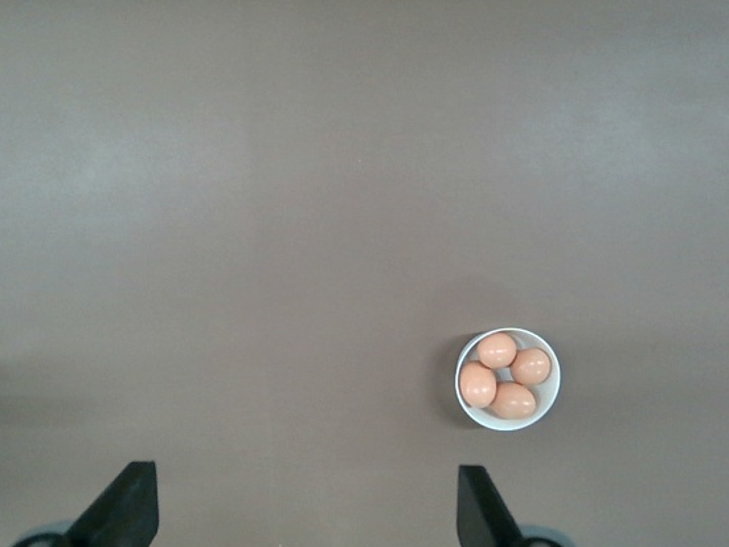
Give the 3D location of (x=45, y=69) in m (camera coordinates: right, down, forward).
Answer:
(-0.360, -0.230, 0.566)

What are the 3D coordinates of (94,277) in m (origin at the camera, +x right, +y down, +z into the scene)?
(-0.318, 0.005, 0.589)

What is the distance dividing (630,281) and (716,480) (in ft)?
0.915

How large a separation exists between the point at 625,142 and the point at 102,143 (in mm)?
600

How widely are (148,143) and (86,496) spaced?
436 millimetres

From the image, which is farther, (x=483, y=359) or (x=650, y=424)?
(x=650, y=424)

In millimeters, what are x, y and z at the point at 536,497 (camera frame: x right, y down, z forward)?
(214, 279, 634)

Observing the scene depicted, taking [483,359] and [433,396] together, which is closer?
[483,359]

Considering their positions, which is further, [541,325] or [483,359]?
[541,325]

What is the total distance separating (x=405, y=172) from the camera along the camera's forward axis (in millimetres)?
594

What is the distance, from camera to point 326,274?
23.63 inches

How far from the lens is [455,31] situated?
583 millimetres

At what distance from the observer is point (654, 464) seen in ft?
2.090

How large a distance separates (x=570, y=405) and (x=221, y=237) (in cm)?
46.6

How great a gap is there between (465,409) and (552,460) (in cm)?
15.0

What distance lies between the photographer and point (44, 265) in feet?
1.918

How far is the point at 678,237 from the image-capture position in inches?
24.20

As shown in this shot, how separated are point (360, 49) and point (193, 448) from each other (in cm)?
50.8

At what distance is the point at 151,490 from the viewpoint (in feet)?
0.464

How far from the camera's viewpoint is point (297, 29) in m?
0.575

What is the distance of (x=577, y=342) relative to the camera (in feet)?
2.034
